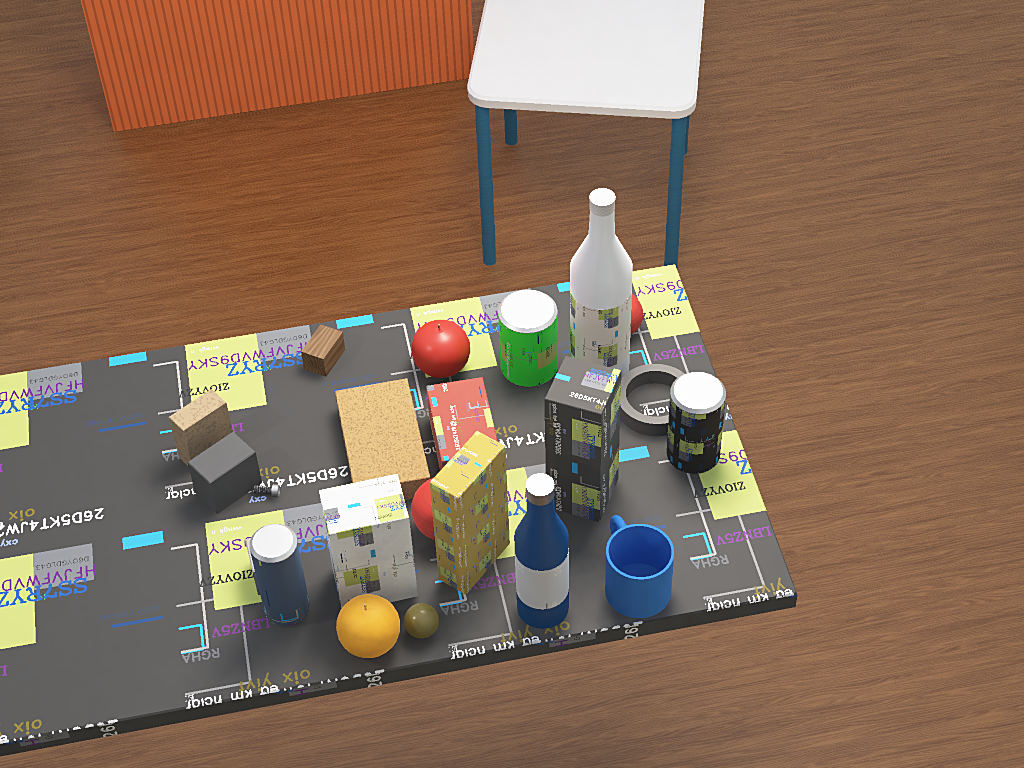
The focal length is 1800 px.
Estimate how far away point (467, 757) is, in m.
3.015
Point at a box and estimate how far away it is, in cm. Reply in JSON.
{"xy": [370, 539], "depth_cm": 198.9}
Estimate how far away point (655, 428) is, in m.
2.230
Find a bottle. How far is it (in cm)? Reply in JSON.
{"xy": [601, 291], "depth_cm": 215.6}
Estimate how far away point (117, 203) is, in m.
3.930
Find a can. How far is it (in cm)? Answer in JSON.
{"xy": [279, 574], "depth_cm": 198.9}
